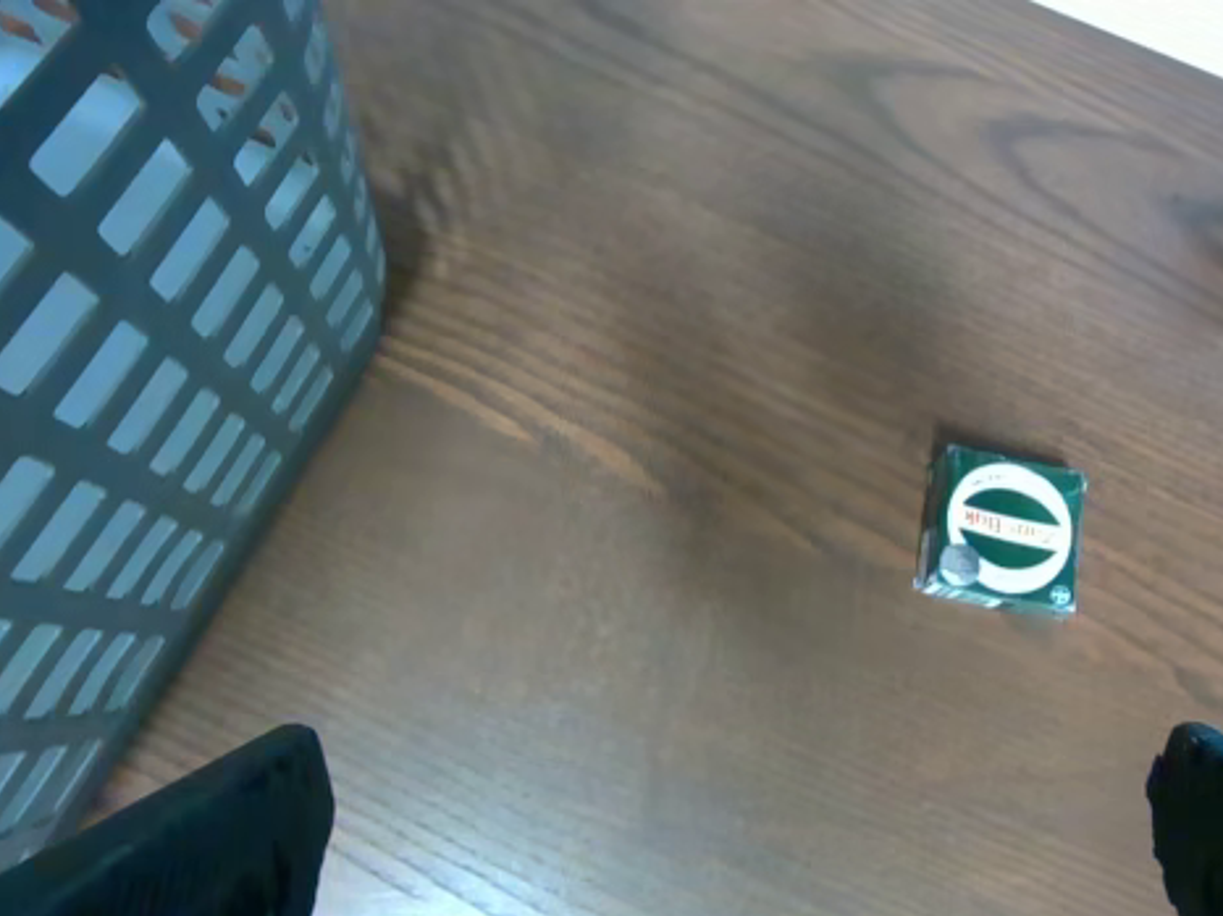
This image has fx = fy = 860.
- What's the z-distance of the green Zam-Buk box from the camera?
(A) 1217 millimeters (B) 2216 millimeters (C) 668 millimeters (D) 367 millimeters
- D
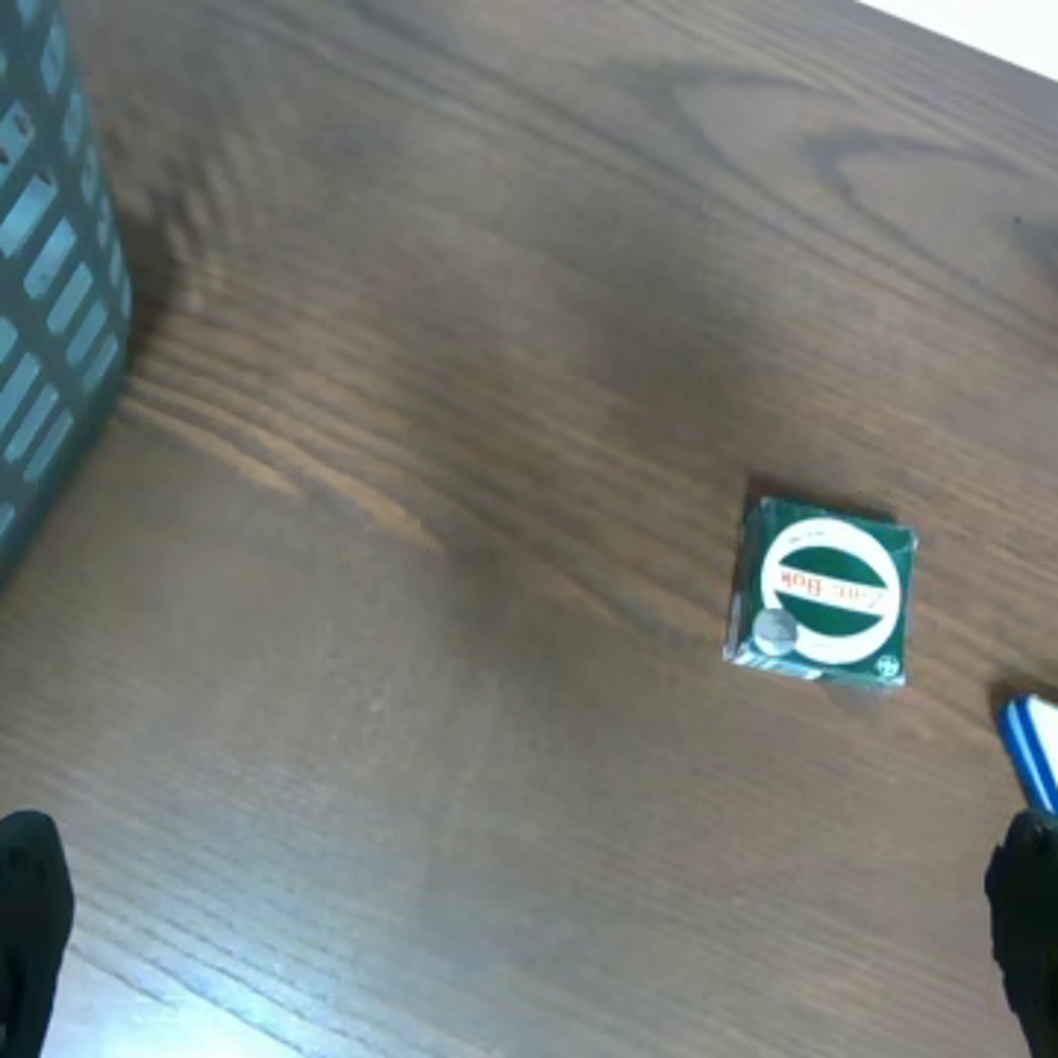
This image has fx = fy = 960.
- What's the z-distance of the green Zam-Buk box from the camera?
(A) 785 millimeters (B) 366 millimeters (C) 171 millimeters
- B
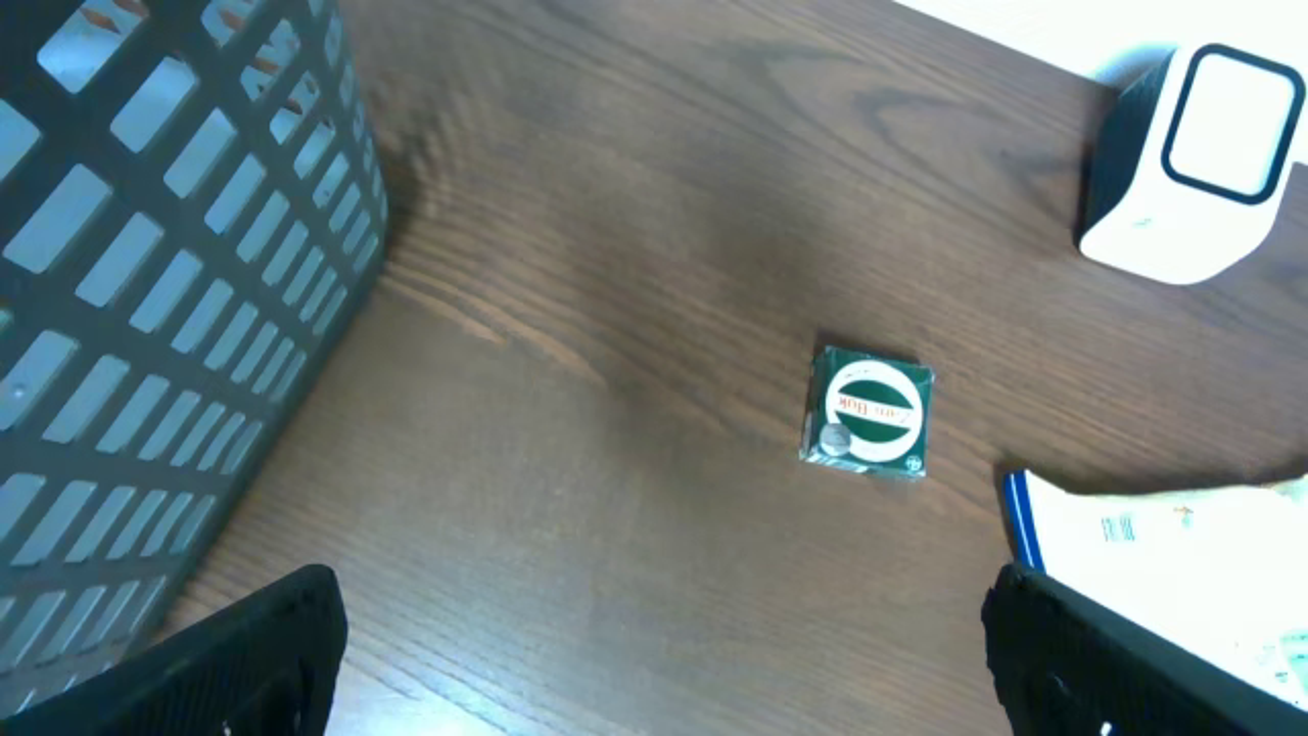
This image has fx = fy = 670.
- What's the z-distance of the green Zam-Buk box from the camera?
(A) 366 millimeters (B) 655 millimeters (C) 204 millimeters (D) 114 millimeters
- A
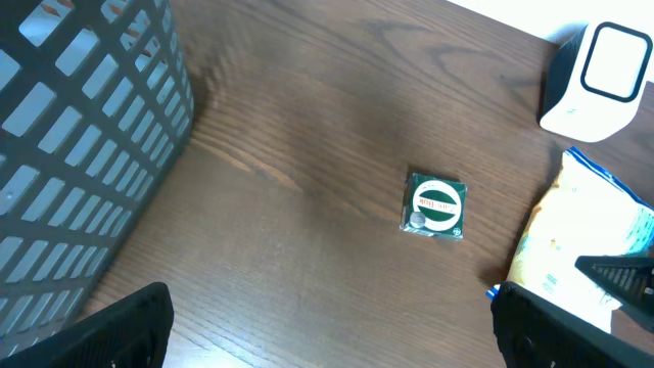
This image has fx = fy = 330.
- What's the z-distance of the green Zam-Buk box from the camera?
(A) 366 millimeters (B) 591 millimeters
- A
